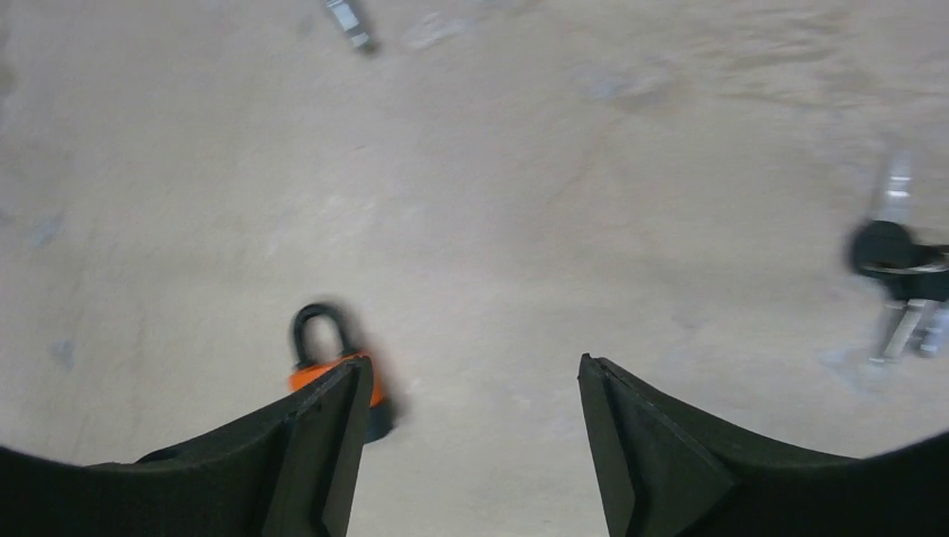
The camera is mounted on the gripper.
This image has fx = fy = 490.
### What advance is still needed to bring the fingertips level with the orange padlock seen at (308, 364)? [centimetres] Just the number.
5

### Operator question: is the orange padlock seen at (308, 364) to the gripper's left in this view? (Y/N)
Y

